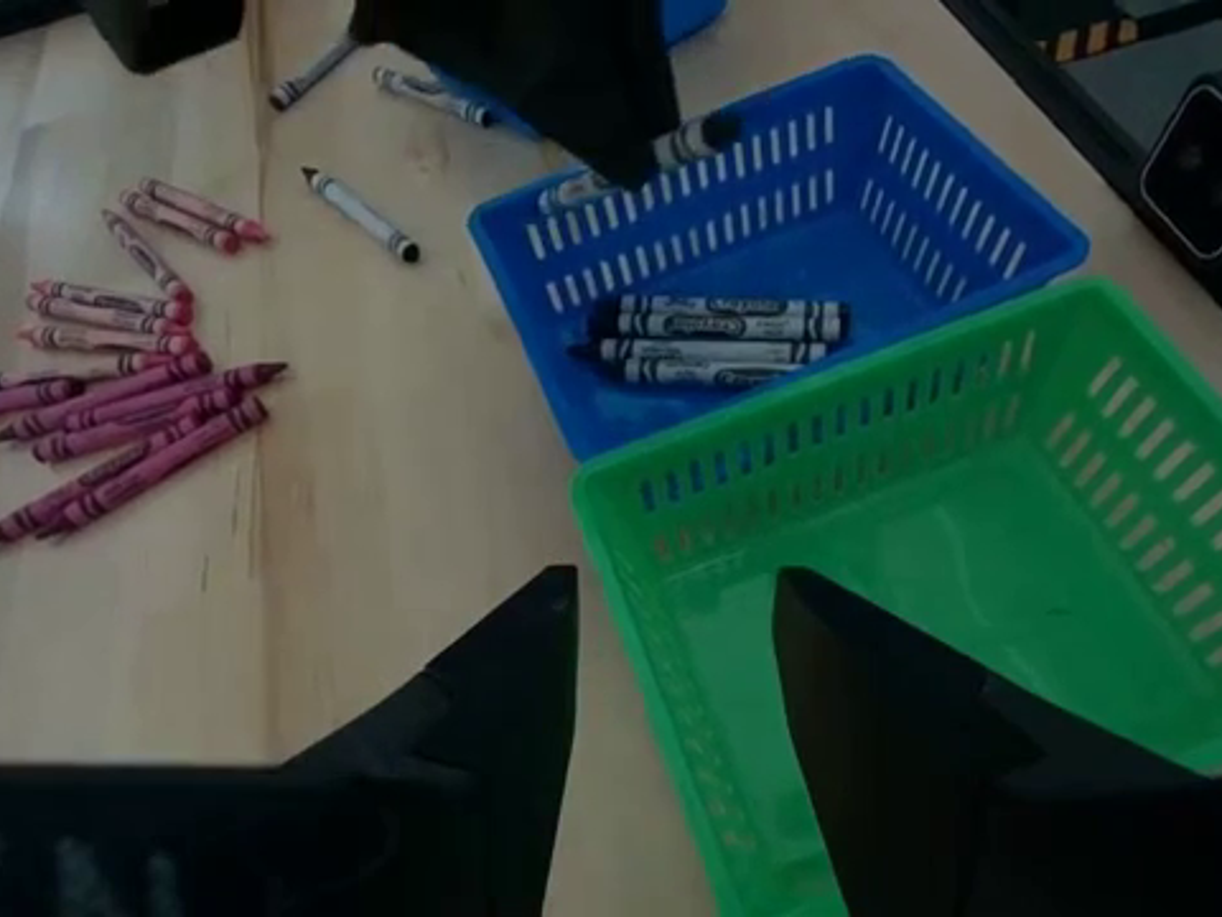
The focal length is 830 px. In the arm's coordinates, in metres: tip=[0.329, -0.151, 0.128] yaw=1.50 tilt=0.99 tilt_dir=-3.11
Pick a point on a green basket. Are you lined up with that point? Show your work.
Green basket: at (1113, 513)
Where the gripper would land if lowered straight down: (715, 783)
Error right in the image ≈ 0.115 m
Error up in the image ≈ 0.075 m
Image right, in the arm's axes = (cos(yaw), sin(yaw)) = (cos(1.50), sin(1.50)) = (0.071, 0.997)
Image up, in the arm's axes = (-sin(yaw), cos(yaw)) = (-0.997, 0.071)
Move = error right × image right + error up × image up = 0.115 × (0.071, 0.997) + 0.075 × (-0.997, 0.071) = (-0.067, 0.120) m
New position = tip + move = (0.329, -0.151) + (-0.067, 0.120) = (0.262, -0.031) m
Length of the move = √((-0.067)² + 0.120²) = 0.137 m
Lined up (within 0.02 m)? 0.137 ≥ 0.02, so no
